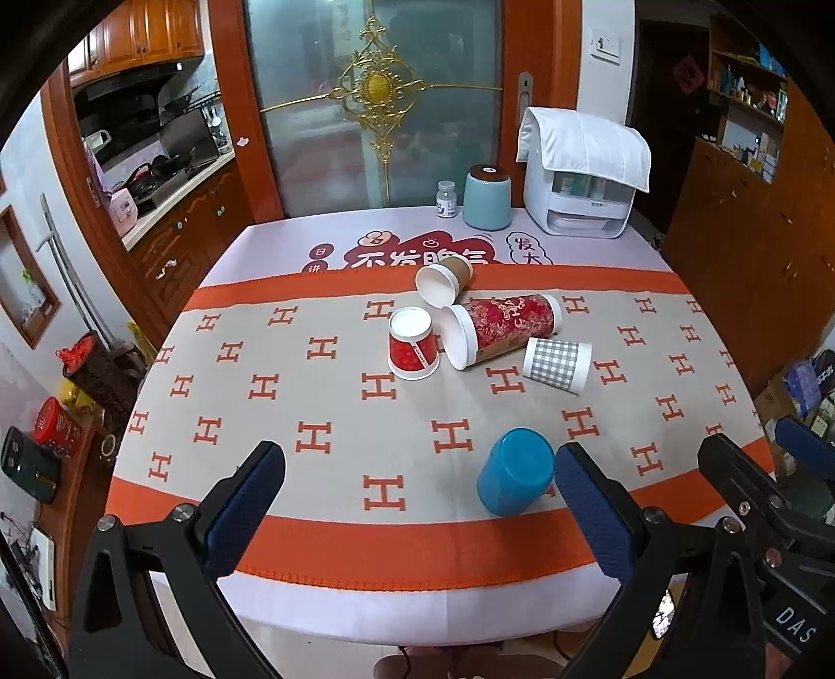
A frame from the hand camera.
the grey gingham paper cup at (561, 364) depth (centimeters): 38.5
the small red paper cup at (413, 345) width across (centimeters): 6.3
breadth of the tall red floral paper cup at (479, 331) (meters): 0.076
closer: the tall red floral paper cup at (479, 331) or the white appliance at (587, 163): tall red floral paper cup
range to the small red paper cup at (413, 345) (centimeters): 40.3
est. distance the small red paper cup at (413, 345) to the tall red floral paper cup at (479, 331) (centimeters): 8.7
